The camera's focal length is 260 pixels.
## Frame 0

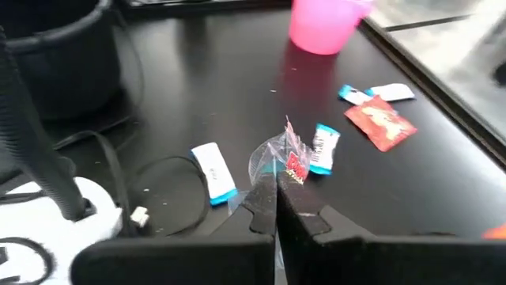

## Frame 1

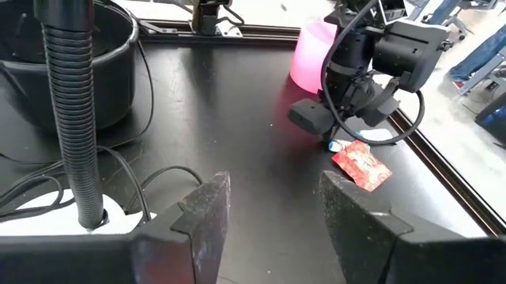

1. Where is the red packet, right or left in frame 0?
right
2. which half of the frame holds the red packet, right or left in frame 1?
right
